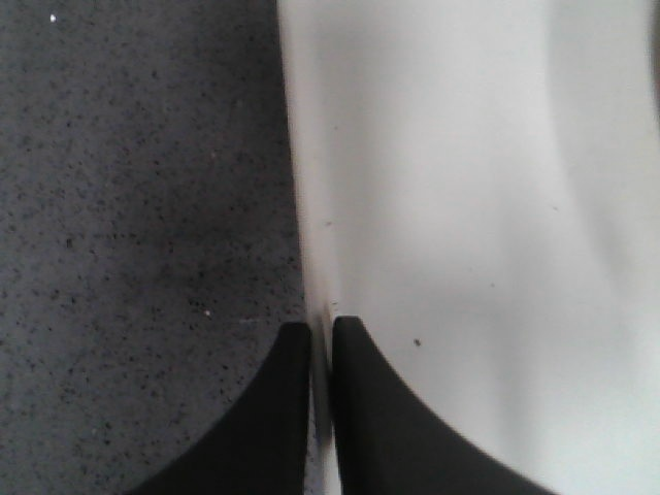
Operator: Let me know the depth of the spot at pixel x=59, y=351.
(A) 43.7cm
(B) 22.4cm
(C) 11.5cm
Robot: (B)
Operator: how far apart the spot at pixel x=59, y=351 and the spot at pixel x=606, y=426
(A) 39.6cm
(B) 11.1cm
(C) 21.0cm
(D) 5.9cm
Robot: (C)
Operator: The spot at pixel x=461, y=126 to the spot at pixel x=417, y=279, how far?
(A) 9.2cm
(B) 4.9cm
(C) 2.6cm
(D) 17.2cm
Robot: (B)
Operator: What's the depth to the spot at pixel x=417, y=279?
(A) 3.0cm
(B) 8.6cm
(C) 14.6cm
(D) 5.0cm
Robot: (C)
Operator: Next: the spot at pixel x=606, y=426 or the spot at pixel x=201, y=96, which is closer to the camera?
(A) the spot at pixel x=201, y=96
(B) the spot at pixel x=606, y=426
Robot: (B)
